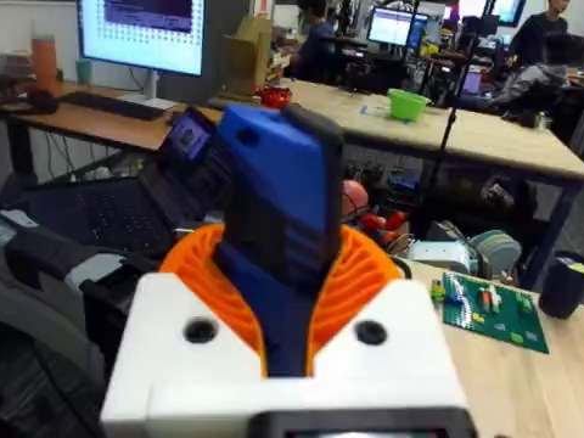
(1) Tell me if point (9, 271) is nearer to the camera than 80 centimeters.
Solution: yes
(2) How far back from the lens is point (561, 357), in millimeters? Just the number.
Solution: 709
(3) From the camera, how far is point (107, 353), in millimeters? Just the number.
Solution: 406
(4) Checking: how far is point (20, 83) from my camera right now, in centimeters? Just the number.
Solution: 184.7
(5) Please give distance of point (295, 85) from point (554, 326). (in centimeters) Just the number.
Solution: 215.2
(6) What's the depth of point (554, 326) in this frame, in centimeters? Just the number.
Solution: 77.5
